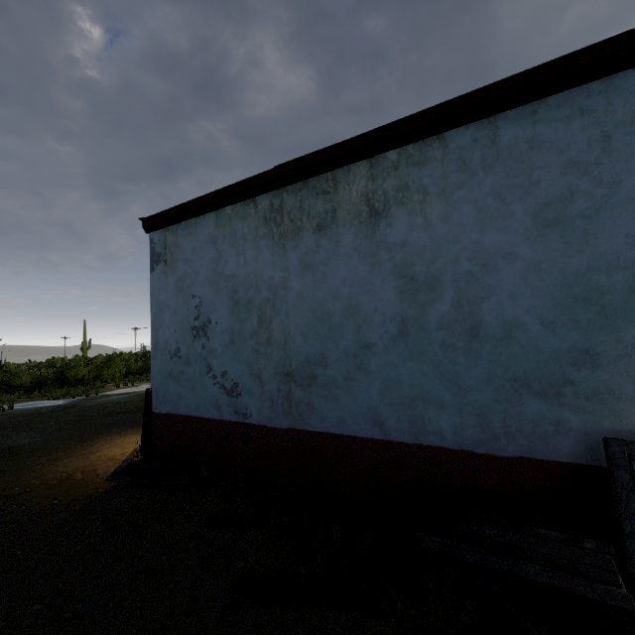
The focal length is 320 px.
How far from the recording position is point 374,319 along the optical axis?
3.55 m

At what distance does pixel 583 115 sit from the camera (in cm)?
268

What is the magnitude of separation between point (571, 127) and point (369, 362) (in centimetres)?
279

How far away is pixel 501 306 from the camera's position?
294cm

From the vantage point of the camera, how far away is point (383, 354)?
348 cm

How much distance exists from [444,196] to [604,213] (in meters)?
1.29

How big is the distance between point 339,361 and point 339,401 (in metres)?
0.46

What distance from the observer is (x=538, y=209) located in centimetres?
282

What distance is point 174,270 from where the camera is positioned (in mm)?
5355

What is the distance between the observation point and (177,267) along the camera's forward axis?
532 cm

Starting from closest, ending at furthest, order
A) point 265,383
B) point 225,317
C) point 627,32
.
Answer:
point 627,32 → point 265,383 → point 225,317

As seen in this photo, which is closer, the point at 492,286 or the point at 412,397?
the point at 492,286

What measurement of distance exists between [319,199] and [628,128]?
2835 millimetres

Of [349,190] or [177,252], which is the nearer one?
[349,190]

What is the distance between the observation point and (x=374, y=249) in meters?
3.58

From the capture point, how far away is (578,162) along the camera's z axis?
8.80 feet

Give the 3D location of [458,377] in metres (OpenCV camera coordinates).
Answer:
(1.38, 0.59, 3.10)

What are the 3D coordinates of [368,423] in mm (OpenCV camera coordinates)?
(571, 1180, 3547)

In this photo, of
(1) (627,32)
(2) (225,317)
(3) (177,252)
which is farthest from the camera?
(3) (177,252)

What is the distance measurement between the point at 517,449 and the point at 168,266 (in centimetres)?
547

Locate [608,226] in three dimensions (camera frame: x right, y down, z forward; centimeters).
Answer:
(236, -74, 257)

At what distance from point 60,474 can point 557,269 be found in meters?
7.33

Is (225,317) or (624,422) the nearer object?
(624,422)
